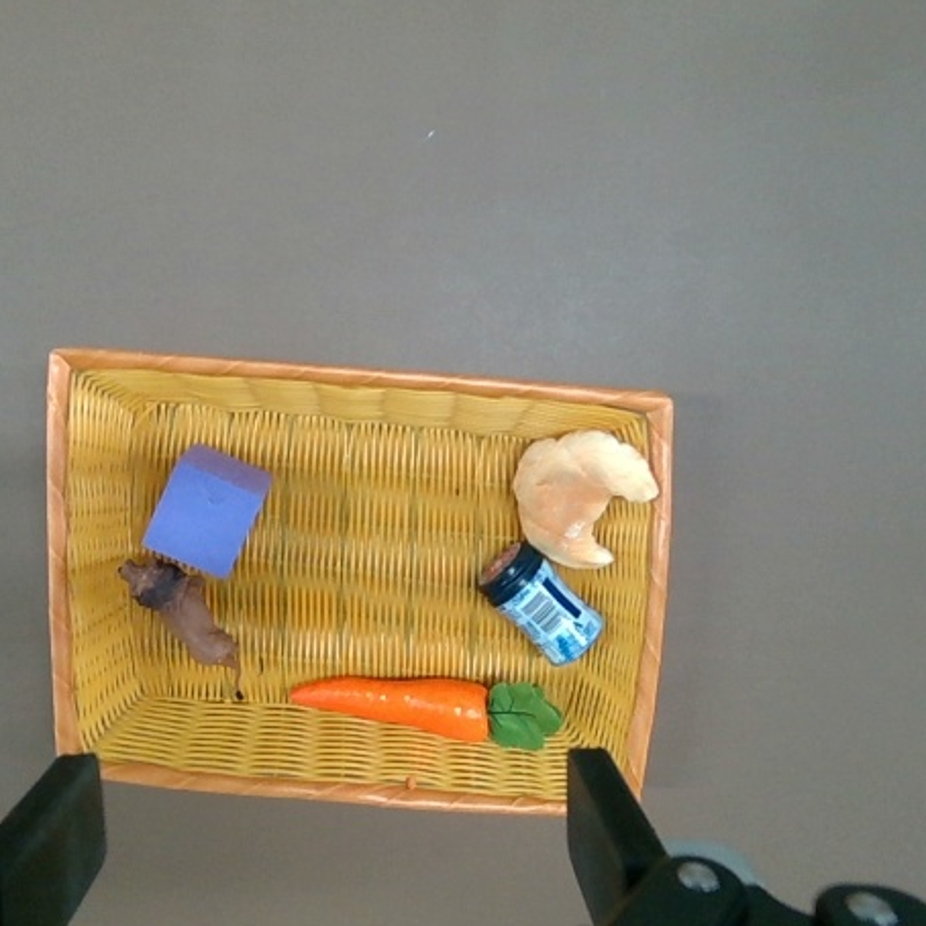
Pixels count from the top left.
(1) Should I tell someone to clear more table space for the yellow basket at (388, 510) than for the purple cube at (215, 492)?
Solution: yes
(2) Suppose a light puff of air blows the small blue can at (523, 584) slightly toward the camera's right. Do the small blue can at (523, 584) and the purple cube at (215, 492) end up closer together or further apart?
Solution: further apart
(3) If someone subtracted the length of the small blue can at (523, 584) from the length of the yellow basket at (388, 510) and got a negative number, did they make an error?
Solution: yes
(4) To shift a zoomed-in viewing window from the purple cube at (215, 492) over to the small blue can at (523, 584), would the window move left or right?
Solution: right
